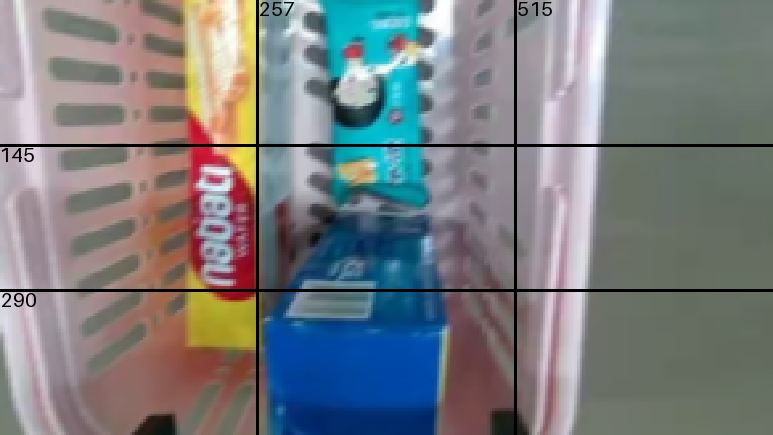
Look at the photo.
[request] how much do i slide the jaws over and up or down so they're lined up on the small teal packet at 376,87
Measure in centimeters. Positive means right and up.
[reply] [1.2, 11.2]
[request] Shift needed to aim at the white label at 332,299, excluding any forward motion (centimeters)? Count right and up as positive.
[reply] [-0.4, 2.9]
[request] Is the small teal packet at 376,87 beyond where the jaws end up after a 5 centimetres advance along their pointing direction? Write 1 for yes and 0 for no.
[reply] 1
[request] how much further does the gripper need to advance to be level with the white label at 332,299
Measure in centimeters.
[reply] 2.1
